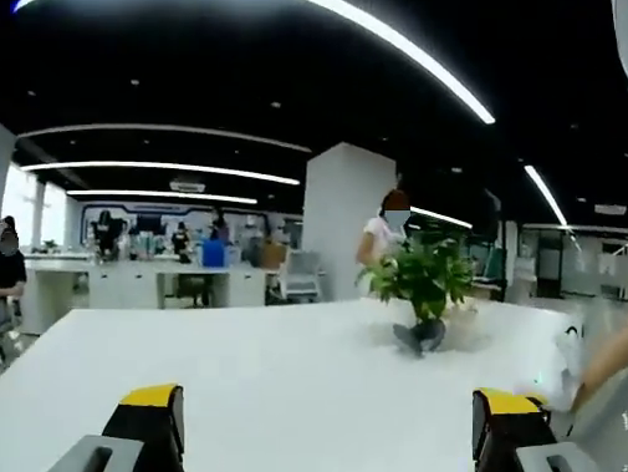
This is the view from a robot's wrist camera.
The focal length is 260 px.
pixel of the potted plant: x=423, y=282
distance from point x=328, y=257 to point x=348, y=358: 2.87 m
